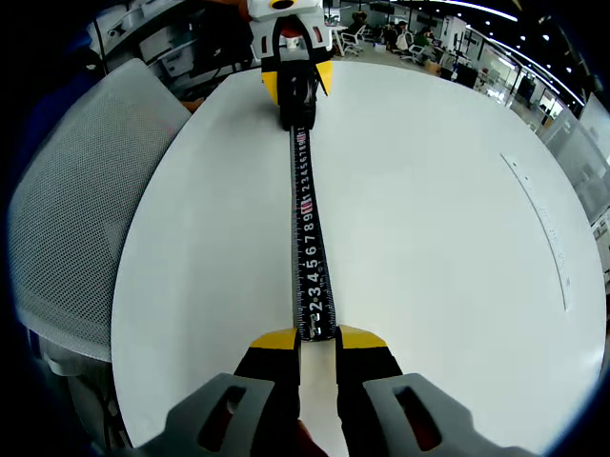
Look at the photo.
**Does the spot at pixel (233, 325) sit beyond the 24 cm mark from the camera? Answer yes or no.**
no

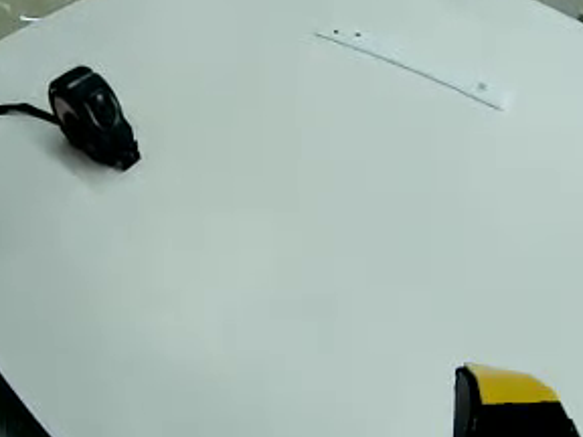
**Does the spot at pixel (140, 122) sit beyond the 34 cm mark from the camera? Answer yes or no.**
yes

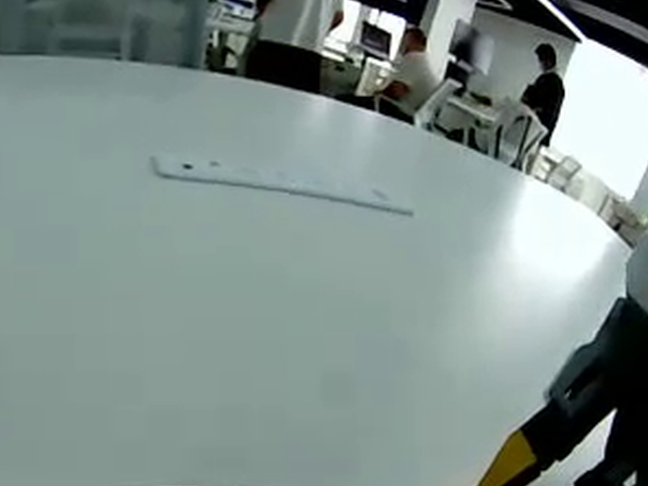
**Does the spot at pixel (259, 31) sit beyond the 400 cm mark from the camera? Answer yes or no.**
no

